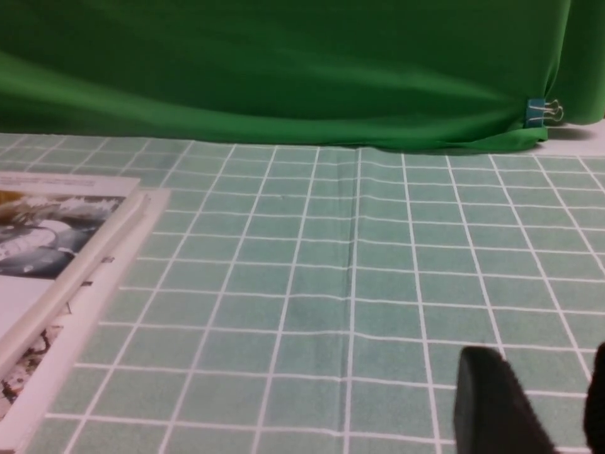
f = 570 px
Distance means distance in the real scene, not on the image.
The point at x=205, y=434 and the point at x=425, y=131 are 41 centimeters apart.
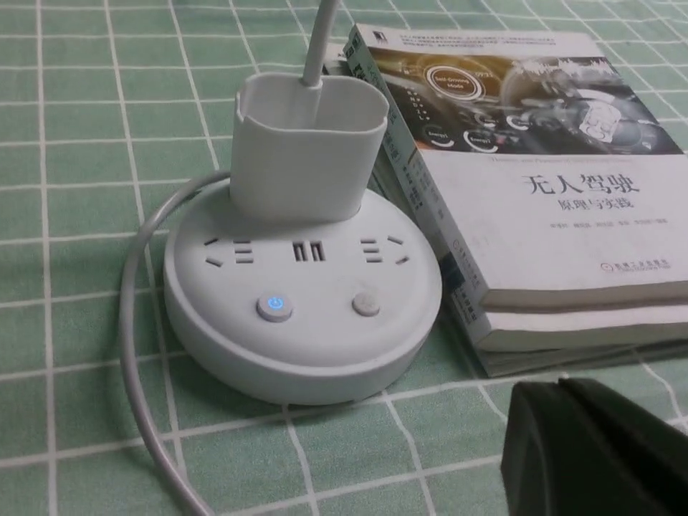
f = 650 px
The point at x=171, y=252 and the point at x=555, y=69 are 32 centimeters apart.
